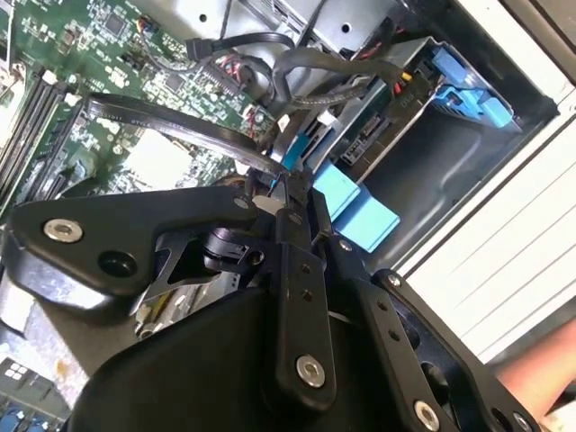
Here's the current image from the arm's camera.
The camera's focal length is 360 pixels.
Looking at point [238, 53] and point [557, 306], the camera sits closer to point [238, 53].
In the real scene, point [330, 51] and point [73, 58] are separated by 0.209 m, point to point.
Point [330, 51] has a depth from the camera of 0.222 m.
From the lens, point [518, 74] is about 0.154 m away.
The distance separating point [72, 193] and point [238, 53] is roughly 0.166 m.
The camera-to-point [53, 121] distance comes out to 0.278 m.
